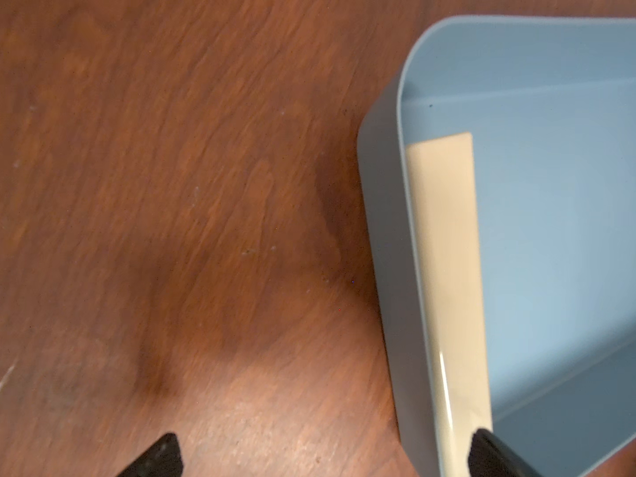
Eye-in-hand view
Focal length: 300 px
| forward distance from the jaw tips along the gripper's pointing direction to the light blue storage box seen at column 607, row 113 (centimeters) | 14 |
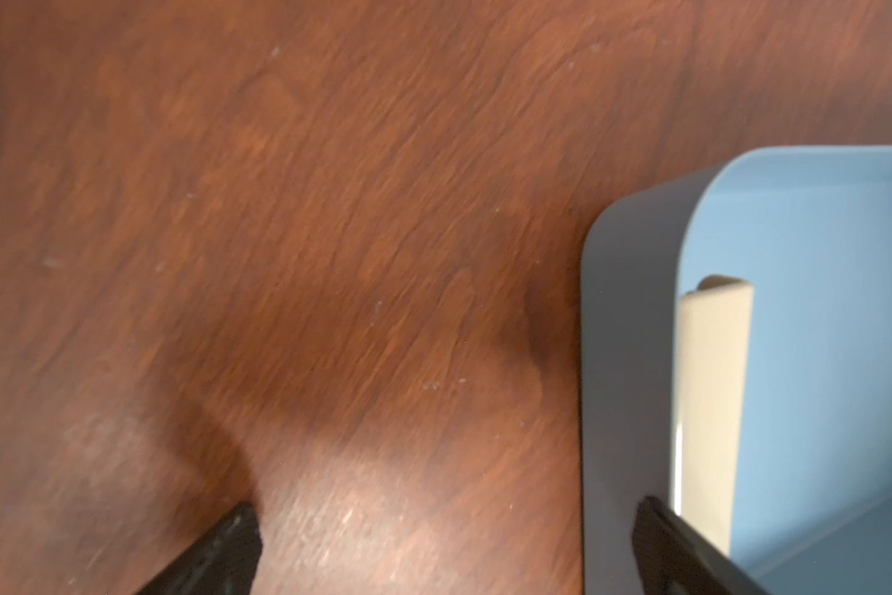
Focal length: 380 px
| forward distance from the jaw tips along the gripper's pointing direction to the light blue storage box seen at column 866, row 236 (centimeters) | 11 |
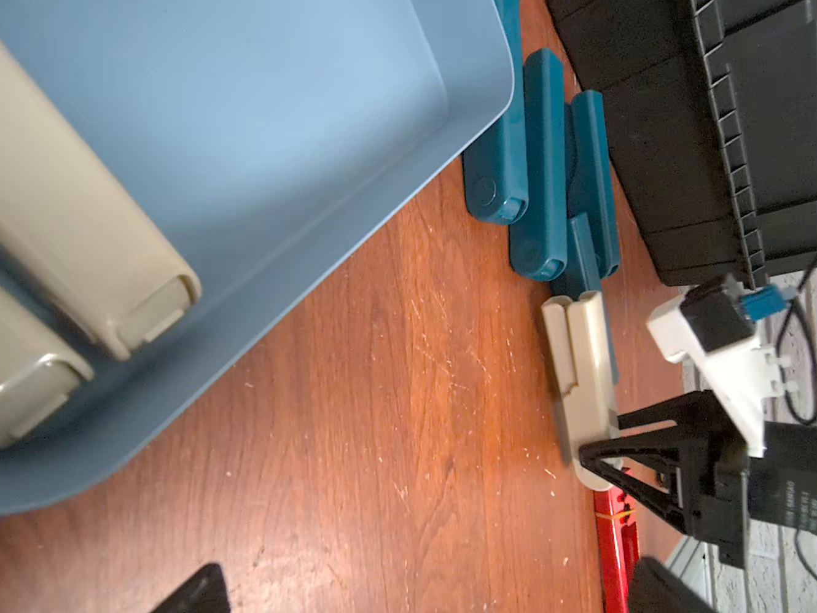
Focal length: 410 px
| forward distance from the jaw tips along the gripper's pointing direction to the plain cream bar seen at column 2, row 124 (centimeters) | 3 |
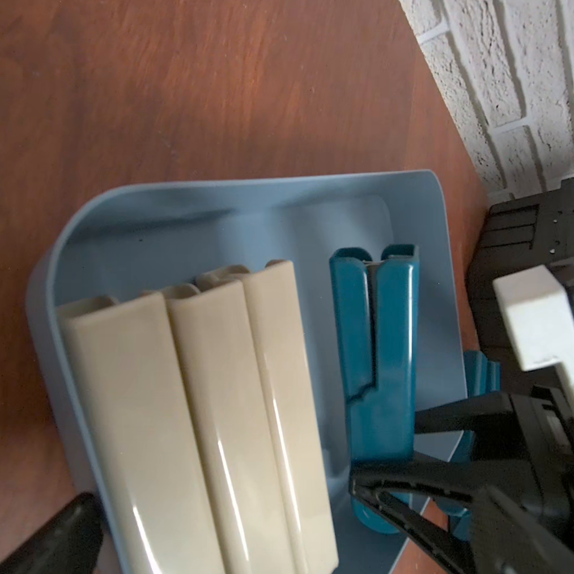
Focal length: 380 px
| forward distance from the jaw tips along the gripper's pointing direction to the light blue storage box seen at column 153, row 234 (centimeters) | 8 |
